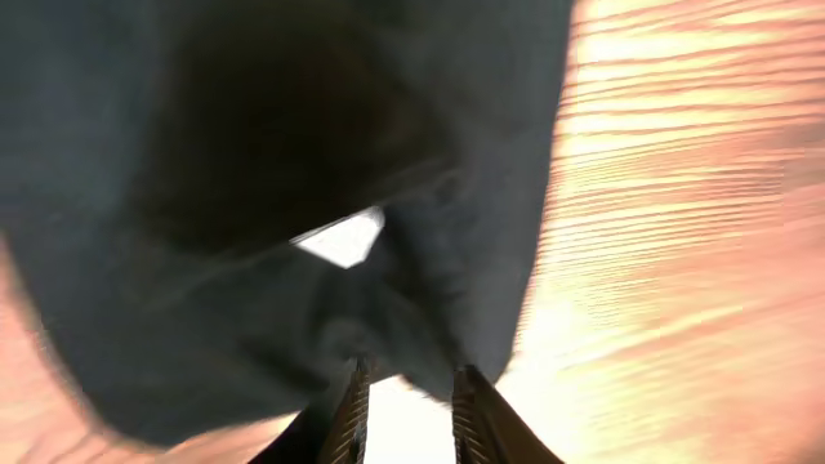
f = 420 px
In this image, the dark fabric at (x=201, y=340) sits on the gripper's left.
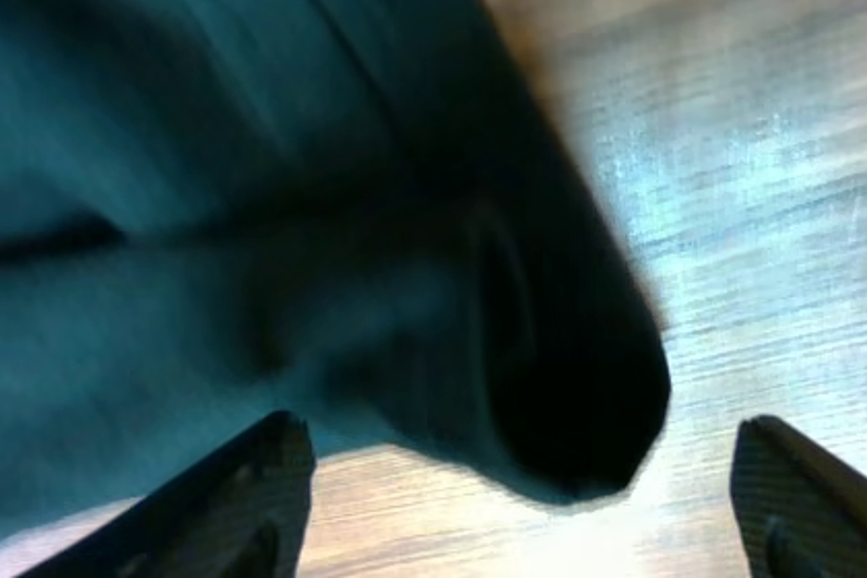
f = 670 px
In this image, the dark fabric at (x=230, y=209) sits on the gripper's left.
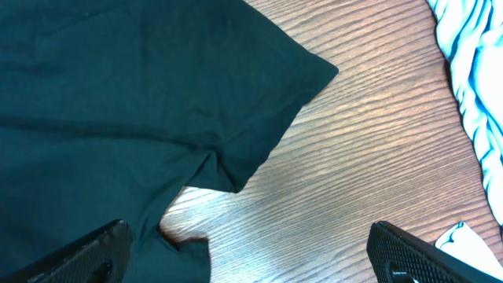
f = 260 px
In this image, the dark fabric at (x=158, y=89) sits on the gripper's left.
